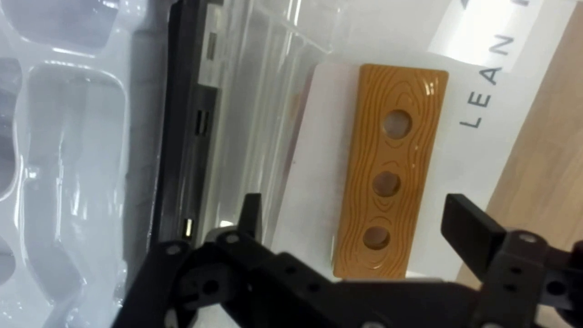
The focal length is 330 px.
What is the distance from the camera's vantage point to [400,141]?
0.526 feet

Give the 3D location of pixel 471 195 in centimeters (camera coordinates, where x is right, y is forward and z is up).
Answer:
(9.7, 18.0, -1.6)

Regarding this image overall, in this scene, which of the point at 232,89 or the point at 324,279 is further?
the point at 232,89

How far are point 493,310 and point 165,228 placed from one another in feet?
0.425

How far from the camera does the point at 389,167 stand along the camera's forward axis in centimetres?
16.5

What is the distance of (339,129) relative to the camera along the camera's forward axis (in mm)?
166

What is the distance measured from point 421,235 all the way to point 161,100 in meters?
0.151

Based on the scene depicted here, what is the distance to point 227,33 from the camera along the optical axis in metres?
0.125

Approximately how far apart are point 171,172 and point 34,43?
6.9cm

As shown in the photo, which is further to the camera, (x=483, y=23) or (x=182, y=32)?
(x=483, y=23)

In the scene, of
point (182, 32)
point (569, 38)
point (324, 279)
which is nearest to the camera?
point (324, 279)

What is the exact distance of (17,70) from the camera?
15.8cm

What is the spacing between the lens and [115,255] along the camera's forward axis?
15.6cm

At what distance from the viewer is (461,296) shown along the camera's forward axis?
90 millimetres

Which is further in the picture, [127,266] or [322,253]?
[322,253]

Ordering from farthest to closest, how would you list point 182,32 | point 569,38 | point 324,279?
point 569,38 > point 182,32 > point 324,279

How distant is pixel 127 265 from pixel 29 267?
45 millimetres

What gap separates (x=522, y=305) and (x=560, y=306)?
0.185ft

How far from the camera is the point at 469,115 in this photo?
0.168 metres

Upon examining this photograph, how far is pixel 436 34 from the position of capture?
15.9cm

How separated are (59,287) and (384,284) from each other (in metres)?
0.158

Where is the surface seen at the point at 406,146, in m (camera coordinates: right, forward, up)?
(0.055, 0.161, 0.009)

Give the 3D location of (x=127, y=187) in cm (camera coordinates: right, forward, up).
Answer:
(-7.0, 14.2, -0.9)
